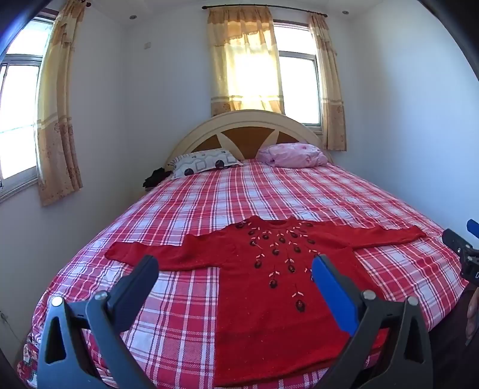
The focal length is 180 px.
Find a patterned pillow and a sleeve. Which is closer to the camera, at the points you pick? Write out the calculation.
Patterned pillow: at (190, 164), depth ≈ 150.1 cm
Sleeve: at (210, 250), depth ≈ 53.0 cm
Compare the depths: 53.0 < 150.1
Closer: sleeve
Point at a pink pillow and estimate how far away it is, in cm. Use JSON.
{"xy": [295, 156], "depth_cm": 149.4}
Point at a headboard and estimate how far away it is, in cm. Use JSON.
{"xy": [243, 131], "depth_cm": 185.4}
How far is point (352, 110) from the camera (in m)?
1.710
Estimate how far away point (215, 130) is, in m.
1.859
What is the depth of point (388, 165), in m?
1.480
